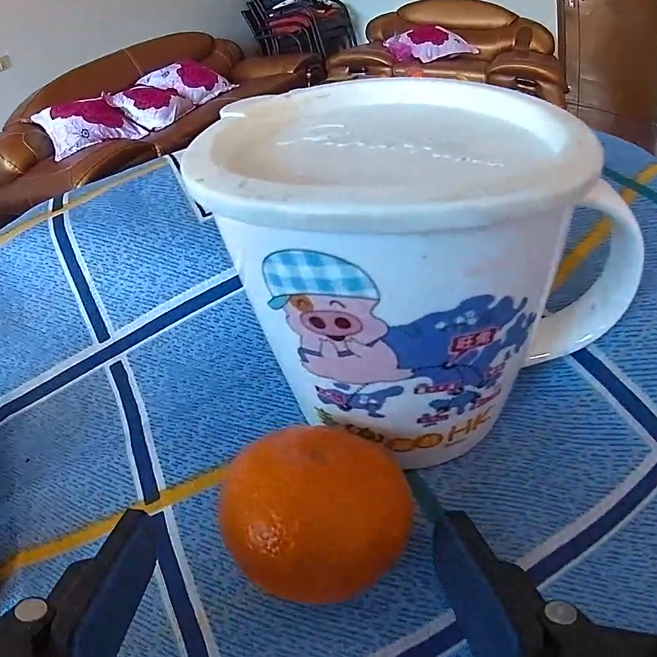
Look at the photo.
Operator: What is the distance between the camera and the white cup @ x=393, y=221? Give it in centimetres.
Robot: Roughly 6.8 cm
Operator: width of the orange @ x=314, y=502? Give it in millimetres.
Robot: Roughly 46 mm
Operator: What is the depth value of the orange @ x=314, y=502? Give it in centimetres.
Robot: Roughly 9.9 cm
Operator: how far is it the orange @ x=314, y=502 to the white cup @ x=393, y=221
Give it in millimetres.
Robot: Roughly 61 mm
